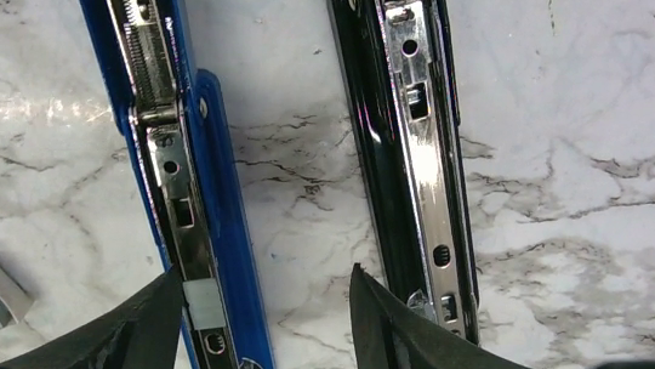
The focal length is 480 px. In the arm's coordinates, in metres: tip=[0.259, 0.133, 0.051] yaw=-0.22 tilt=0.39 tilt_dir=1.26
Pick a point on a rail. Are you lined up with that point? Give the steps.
Rail: pixel (166, 146)
Going straight down, the gripper lands at: (264, 223)
Gap right in the image ≈ -0.027 m
Gap up in the image ≈ 0.041 m
Image right, in the arm's axes = (cos(yaw), sin(yaw)) = (cos(-0.22), sin(-0.22)) = (0.976, -0.218)
Image up, in the arm's axes = (-sin(yaw), cos(yaw)) = (0.218, 0.976)
Move = gap right × image right + gap up × image up = -0.027 × (0.976, -0.218) + 0.041 × (0.218, 0.976) = (-0.017, 0.046) m
New position = tip + move = (0.259, 0.133) + (-0.017, 0.046) = (0.242, 0.179) m
Distance to move = √((-0.017)² + 0.046²) = 0.049 m
Lined up (within 0.02 m)? 0.049 ≥ 0.02, so no
